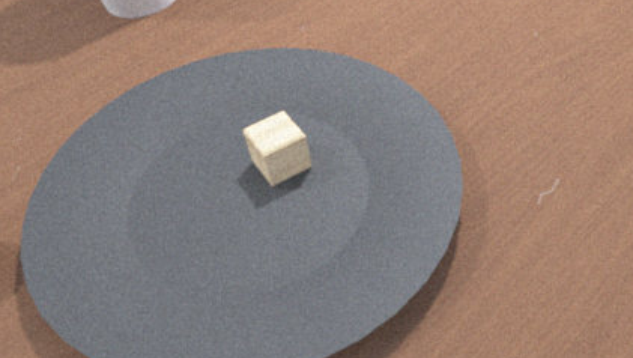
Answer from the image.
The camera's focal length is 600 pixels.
Estimate the camera's range to the plate at (x=230, y=247). Give it in inches. Answer: I'd say 11.8 inches.
How much farther away does point (x=318, y=97) sit than the block at (x=277, y=148) (inches)? Answer: Roughly 2.1 inches.
What distance is there between the plate at (x=230, y=247) and the block at (x=277, y=148) (inches)? Answer: That's roughly 2.2 inches.
What depth would a depth sensor at the camera report for point (x=355, y=194) (inches)? Answer: Approximately 12.3 inches.
